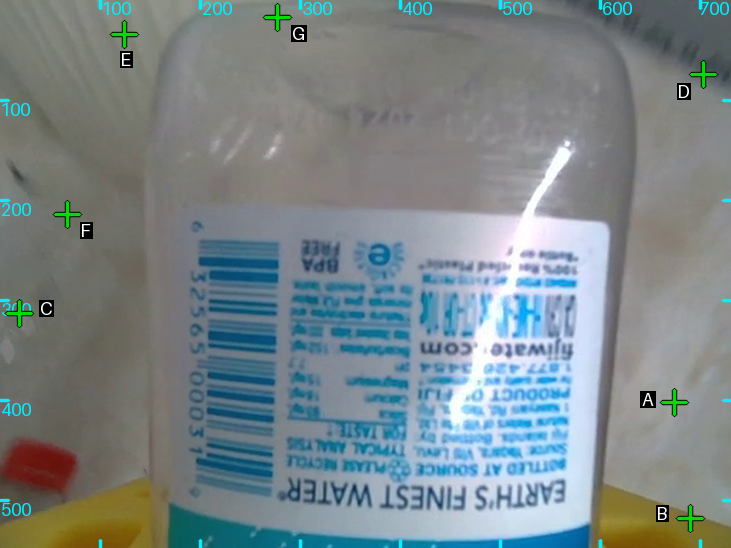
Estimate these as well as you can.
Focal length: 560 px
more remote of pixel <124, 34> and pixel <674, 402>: pixel <674, 402>
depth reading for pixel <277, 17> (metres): 0.062
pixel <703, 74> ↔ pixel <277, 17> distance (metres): 0.590
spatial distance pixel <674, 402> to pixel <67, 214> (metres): 0.383
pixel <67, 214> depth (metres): 0.343
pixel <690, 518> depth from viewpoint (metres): 0.071
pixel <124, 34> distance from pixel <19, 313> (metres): 0.173
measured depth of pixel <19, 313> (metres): 0.312
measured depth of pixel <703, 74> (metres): 0.528
